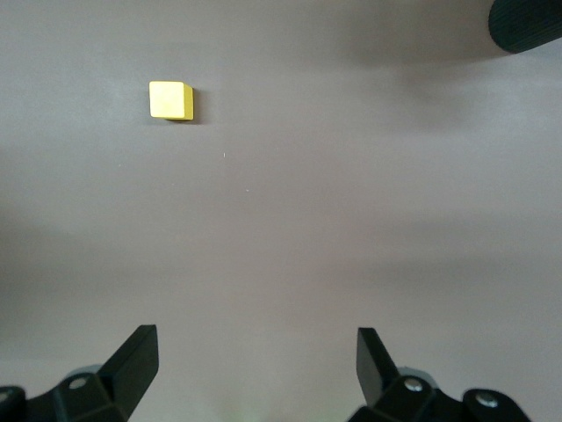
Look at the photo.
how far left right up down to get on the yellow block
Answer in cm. In the plane perpendicular to the gripper's axis, the tool must move to align with the yellow block by 14.7 cm to the left and 18.6 cm up.
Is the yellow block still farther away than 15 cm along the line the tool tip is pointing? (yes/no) Yes.
